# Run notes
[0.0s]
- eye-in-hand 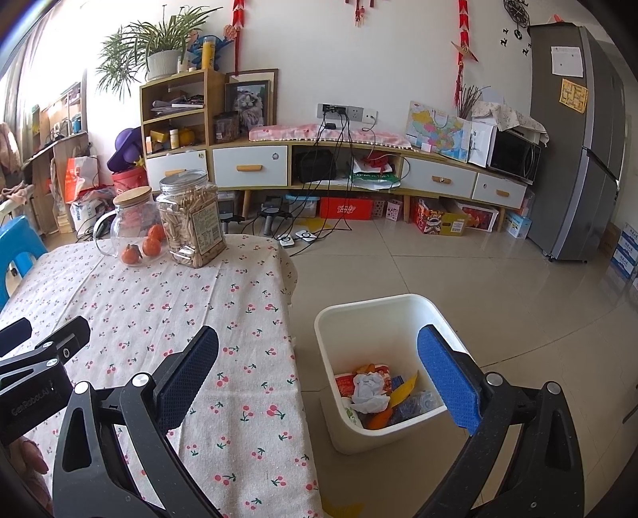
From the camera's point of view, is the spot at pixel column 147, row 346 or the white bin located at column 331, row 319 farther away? The white bin located at column 331, row 319
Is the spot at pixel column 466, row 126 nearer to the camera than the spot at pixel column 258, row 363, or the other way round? The spot at pixel column 258, row 363
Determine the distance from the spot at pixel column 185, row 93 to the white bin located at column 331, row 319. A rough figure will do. Approximately 56 in
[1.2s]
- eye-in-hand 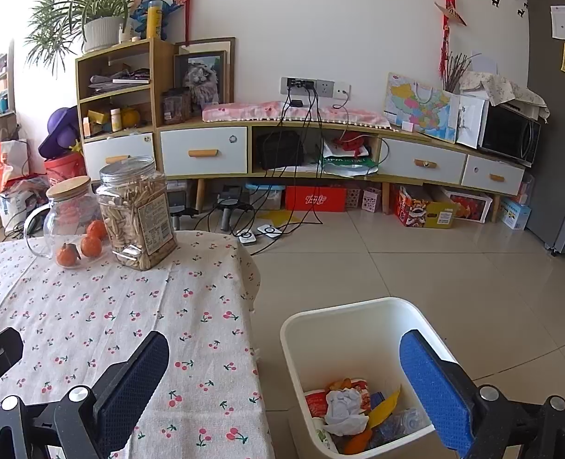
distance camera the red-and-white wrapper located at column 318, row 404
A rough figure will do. Approximately 17 in
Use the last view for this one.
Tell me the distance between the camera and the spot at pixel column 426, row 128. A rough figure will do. Approximately 50 in
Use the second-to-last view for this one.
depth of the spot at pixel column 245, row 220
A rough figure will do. Approximately 47 in
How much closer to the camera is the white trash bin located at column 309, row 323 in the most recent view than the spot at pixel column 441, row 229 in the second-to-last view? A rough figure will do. 32 in
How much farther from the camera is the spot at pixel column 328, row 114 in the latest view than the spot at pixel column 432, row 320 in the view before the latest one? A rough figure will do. 28 in
